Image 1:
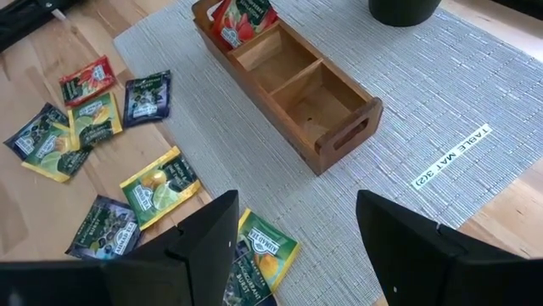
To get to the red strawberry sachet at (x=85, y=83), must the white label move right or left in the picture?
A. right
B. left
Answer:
B
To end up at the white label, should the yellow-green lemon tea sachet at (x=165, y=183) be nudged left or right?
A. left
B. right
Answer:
B
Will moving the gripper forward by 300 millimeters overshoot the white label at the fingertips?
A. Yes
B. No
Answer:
A
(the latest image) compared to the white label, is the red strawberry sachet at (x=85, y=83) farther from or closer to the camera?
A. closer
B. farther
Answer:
B
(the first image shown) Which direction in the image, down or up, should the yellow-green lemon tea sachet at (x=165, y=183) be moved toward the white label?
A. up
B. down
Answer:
A
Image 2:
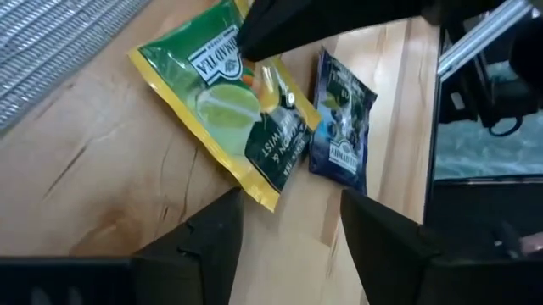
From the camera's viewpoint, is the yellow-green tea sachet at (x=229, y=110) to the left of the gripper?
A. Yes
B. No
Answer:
A
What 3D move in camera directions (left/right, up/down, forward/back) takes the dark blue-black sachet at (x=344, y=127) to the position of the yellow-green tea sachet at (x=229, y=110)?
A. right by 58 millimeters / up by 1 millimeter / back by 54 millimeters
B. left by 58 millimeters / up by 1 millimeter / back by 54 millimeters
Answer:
B
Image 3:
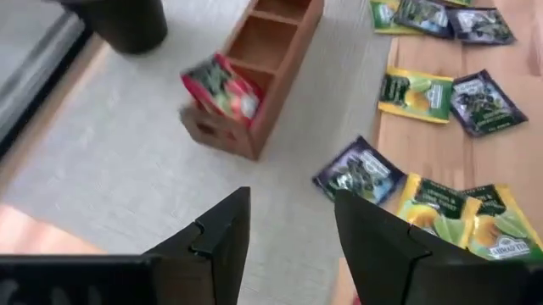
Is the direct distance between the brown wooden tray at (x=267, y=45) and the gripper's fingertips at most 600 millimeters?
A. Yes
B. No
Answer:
A
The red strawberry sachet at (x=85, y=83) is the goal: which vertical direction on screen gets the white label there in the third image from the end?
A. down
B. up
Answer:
B
